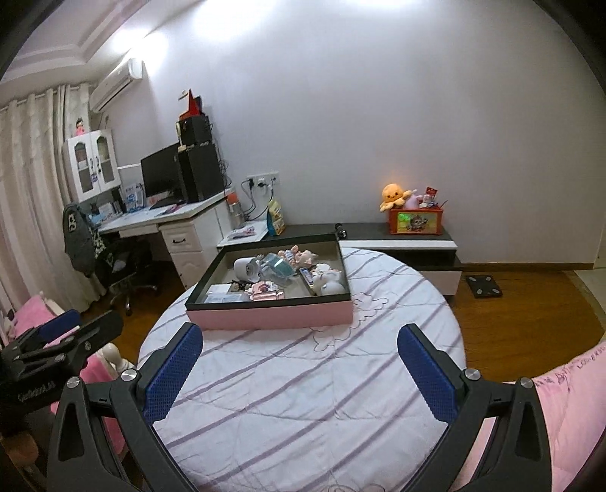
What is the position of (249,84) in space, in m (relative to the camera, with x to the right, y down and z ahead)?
(-0.325, -1.168, 1.216)

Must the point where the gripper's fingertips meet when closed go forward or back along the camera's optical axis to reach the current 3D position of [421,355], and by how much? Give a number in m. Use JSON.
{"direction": "back", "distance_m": 0.048}

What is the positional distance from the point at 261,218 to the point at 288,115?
0.765 meters

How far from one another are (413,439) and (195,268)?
1.457m

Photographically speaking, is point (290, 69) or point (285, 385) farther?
point (290, 69)

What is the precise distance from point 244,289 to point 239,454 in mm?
320

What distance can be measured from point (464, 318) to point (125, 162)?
123.08 inches

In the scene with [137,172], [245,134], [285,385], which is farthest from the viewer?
[137,172]

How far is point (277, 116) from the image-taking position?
4.273ft

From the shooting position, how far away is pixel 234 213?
1.579m

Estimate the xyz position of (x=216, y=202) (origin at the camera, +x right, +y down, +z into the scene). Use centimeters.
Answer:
(-54.5, -38.0, 145.1)

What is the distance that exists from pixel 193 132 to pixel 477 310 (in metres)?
2.087

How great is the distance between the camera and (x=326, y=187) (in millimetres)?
1468

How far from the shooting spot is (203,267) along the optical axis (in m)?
1.368

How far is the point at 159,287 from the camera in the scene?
189.9 centimetres

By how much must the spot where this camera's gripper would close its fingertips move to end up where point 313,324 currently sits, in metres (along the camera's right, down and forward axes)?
(0.022, 0.066, 0.227)

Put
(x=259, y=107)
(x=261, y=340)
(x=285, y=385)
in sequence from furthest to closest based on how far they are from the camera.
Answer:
(x=259, y=107), (x=261, y=340), (x=285, y=385)

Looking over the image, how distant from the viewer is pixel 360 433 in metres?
0.191

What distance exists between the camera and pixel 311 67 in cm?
108.7

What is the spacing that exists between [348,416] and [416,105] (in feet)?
5.046

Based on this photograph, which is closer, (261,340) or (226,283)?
(261,340)

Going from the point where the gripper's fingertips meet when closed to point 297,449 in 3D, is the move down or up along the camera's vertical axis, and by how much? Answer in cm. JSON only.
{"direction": "down", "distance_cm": 16.3}

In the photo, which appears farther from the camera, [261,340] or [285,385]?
[261,340]

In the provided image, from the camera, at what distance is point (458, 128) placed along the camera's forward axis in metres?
1.027

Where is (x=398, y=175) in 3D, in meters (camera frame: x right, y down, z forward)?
(0.628, -0.532, 1.306)

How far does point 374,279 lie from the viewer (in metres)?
0.435

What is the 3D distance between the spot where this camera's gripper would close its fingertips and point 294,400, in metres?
0.177
